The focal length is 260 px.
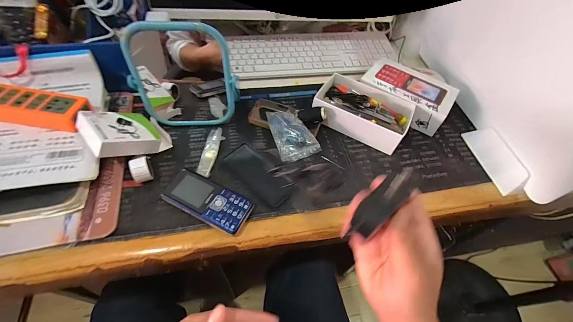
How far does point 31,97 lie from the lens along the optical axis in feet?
1.29

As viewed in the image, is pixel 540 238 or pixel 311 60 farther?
pixel 540 238

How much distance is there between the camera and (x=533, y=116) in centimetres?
42.9

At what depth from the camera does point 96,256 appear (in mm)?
343

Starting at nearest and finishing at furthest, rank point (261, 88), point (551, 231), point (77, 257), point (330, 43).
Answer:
point (77, 257), point (261, 88), point (330, 43), point (551, 231)

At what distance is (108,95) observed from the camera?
0.51 meters

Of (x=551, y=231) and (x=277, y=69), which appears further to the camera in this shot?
(x=551, y=231)

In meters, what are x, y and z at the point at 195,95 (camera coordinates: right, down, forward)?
(-0.200, -0.144, 0.573)

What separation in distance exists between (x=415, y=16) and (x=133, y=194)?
751mm

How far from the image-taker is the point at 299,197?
414 millimetres

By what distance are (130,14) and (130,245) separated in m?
0.43

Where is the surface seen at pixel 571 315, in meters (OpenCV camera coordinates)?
(1.131, 0.613, 1.040)

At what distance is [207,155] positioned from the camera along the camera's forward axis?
441 mm

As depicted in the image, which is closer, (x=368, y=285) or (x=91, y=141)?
(x=368, y=285)

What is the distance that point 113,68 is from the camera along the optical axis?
499 millimetres

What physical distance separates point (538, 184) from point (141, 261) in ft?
1.99

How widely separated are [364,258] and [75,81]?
541mm

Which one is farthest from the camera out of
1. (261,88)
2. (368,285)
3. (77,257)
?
(261,88)

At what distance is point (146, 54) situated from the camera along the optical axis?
167.2 centimetres

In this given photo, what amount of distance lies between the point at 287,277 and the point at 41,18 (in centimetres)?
65.8

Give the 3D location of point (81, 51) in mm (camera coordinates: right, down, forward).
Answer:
(-346, -185, 441)

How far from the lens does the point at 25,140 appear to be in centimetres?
37.9

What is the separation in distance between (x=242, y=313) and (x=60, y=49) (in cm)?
50.6
